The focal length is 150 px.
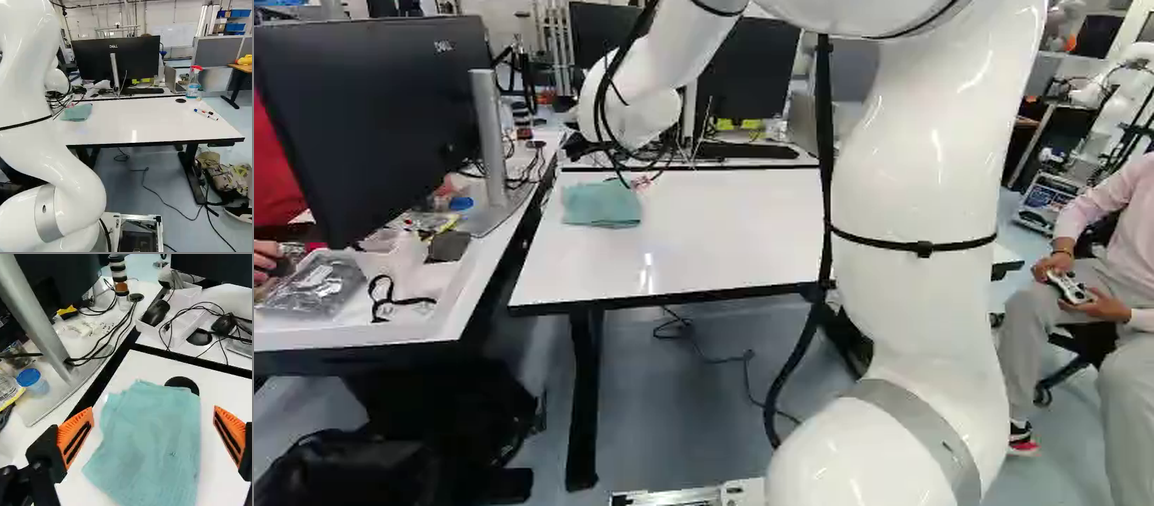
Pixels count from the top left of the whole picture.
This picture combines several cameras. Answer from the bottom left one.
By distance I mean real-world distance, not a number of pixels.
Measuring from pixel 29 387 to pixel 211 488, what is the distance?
434 mm

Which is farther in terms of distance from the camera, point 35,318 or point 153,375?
point 153,375

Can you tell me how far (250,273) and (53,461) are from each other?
1.726 ft

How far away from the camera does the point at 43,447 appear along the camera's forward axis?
11.8cm

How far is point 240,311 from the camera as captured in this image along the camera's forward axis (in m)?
0.42

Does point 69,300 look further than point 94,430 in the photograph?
Yes

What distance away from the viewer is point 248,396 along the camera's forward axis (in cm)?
30.9

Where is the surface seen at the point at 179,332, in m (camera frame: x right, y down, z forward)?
(0.152, -0.136, 0.408)

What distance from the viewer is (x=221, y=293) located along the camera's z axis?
0.45 m

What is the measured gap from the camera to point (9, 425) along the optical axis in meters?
0.39

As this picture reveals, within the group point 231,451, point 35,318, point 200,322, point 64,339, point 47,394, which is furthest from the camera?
point 64,339

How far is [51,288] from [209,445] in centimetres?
49.4

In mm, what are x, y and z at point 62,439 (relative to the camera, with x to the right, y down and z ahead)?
(-50, 48, 131)

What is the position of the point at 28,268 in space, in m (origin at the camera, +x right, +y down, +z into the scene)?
(-0.189, -0.219, 0.321)

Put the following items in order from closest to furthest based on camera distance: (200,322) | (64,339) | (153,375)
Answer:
(153,375), (200,322), (64,339)

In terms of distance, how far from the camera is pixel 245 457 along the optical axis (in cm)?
10.1

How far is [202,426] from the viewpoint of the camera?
0.29m

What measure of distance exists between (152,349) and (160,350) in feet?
0.08

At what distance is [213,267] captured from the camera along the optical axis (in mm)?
355

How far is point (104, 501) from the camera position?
0.824ft

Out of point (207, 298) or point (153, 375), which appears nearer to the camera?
point (153, 375)

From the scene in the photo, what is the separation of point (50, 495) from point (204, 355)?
0.43 m

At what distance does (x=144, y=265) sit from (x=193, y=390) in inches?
131.94
